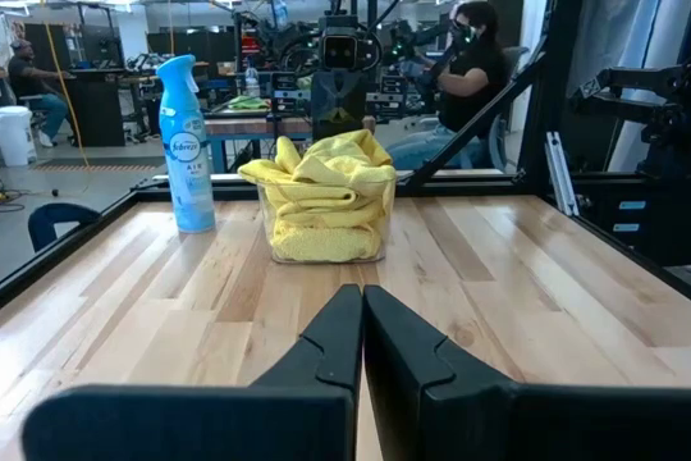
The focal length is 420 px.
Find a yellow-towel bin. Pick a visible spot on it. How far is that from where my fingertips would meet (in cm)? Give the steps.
Where the fingertips would meet: at (365, 306), depth ~ 11.0 cm
Yellow-towel bin: at (324, 229), depth ~ 49.5 cm
Forward = object depth - fingertip depth = 49.5 - 11.0 = 38.5 cm
Right of the fingertips ~ -1.3 cm
Down from the fingertips ~ -2.4 cm
Straight-line distance = sqrt(forward**2 + right**2 + down**2) = sqrt(38.5**2 + (-1.3)**2 + (-2.4)**2) = 38.6 cm
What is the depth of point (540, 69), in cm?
68.2
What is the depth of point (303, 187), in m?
0.477
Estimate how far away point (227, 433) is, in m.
0.035
